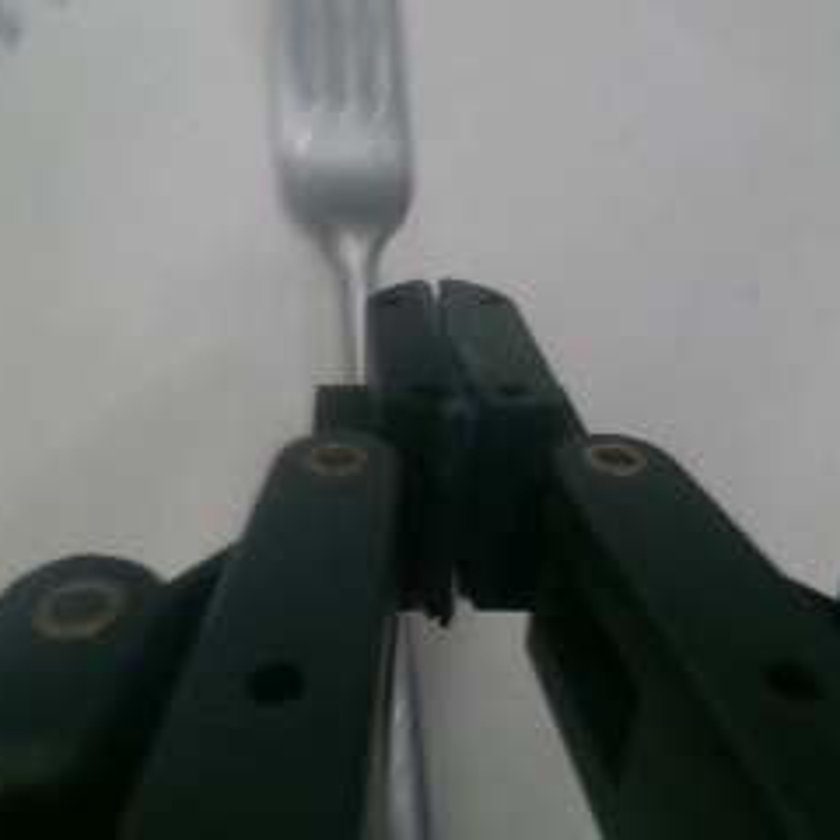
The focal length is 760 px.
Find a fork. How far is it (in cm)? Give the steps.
Pixel: (348, 159)
Opposite edges: (281, 190), (411, 190)
Apparent size = 411 - 281 = 130 px
Actual size ≈ 2.3 cm
Depth = focal length × actual size / apparent size = 760 × 2.3 / 130 = 13.4 cm
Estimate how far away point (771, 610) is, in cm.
6.0
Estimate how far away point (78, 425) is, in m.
0.12
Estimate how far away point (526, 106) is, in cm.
14.3
